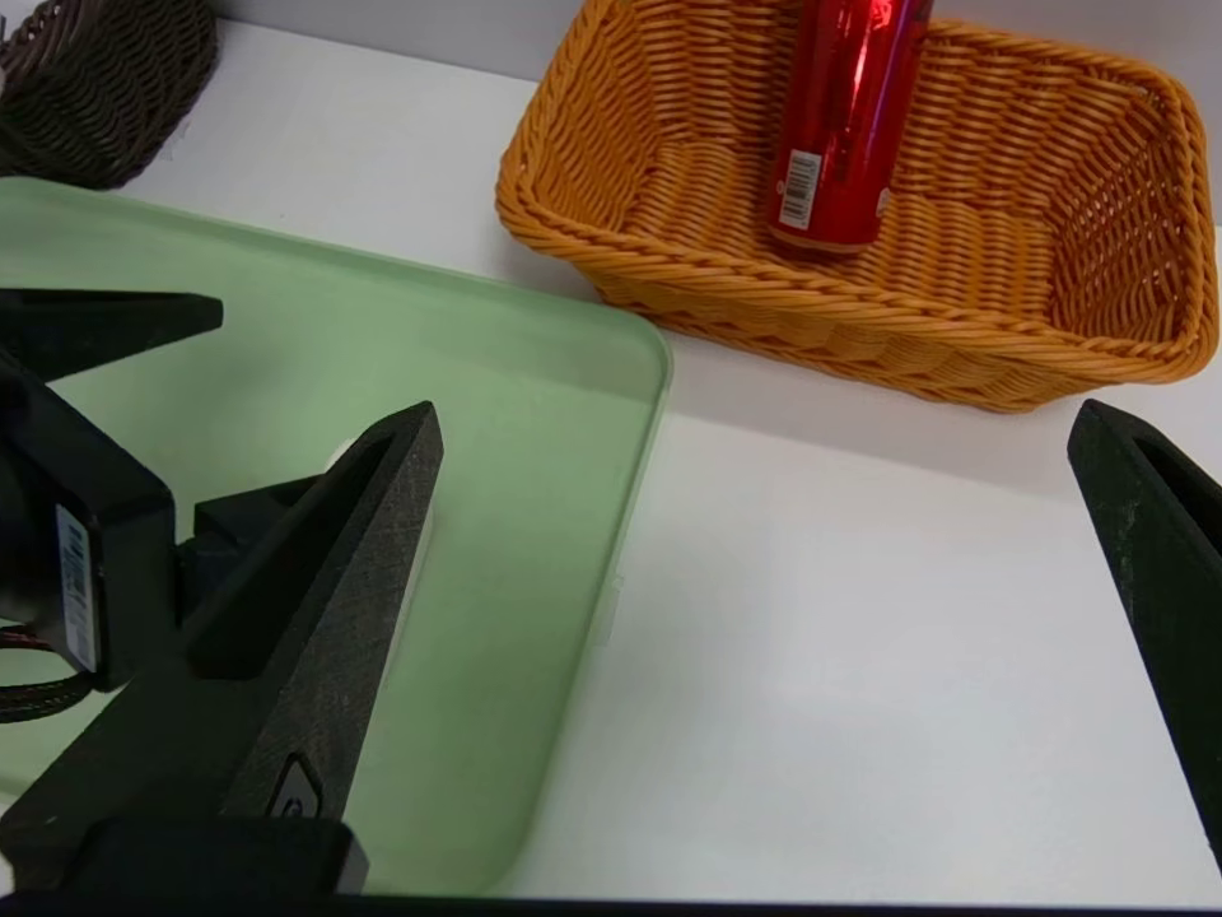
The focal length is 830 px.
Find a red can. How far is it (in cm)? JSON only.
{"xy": [858, 52], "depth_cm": 36.1}
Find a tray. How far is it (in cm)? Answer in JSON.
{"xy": [360, 335], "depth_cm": 40.2}
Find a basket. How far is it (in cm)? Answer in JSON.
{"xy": [1027, 294], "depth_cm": 42.4}
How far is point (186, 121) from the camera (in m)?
0.473
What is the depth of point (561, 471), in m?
0.372
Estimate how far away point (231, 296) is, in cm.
41.0
